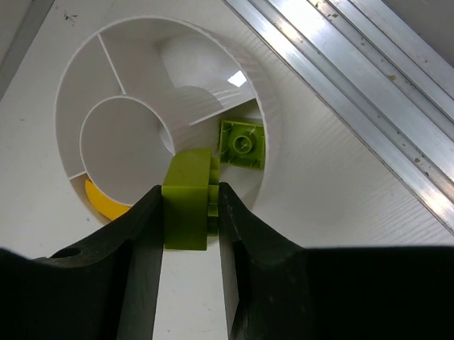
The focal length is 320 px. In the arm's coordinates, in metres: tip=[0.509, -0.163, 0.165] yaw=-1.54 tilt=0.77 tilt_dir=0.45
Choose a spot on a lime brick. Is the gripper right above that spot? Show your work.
Lime brick: at (187, 175)
Where the gripper would land: (192, 190)
Error right in the image ≈ 0.000 m
Error up in the image ≈ 0.009 m
Image right, in the arm's axes = (cos(yaw), sin(yaw)) = (cos(-1.54), sin(-1.54)) = (0.031, -1.000)
Image up, in the arm's axes = (-sin(yaw), cos(yaw)) = (1.000, 0.031)
Move = error right × image right + error up × image up = 0.000 × (0.031, -1.000) + 0.009 × (1.000, 0.031) = (0.009, 0.000) m
Target = tip + move = (0.509, -0.163) + (0.009, 0.000) = (0.518, -0.163) m
Distance to move = √(0.009² + 0.000²) = 0.009 m
Lined up (within 0.02 m)? 0.009 < 0.02, so yes
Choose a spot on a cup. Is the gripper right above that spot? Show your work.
Cup: at (130, 43)
Where the gripper would land: (192, 190)
Error right in the image ≈ -0.063 m
Error up in the image ≈ 0.076 m
Image right, in the arm's axes = (cos(yaw), sin(yaw)) = (cos(-1.54), sin(-1.54)) = (0.031, -1.000)
Image up, in the arm's axes = (-sin(yaw), cos(yaw)) = (1.000, 0.031)
Move = error right × image right + error up × image up = -0.063 × (0.031, -1.000) + 0.076 × (1.000, 0.031) = (0.074, 0.065) m
Target = tip + move = (0.509, -0.163) + (0.074, 0.065) = (0.583, -0.098) m
Distance to move = √(0.074² + 0.065²) = 0.098 m
Lined up (within 0.02 m)? 0.098 ≥ 0.02, so no
